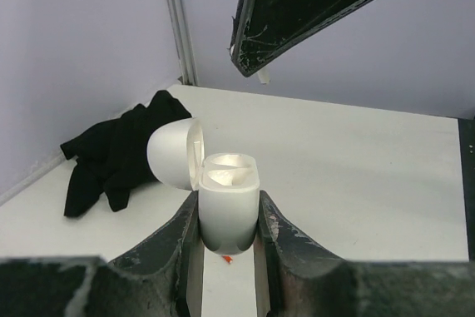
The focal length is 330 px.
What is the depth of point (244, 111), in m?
0.760
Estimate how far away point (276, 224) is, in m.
0.102
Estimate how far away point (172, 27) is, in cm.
89.3
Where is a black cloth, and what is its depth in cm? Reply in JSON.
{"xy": [111, 165], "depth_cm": 53.3}
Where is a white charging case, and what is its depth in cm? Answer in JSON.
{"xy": [225, 178], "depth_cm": 10.7}
